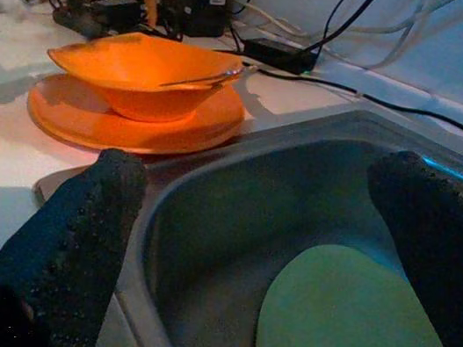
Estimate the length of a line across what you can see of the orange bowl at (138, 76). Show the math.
True size ≈ 16.3 cm
Endpoints: (50, 57), (212, 93)
Size in pixels = sqrt((212 - 50)^2 + (93 - 57)^2) = 166 px
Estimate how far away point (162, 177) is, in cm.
29.6
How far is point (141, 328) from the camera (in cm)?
18.2
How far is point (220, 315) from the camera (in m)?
0.35
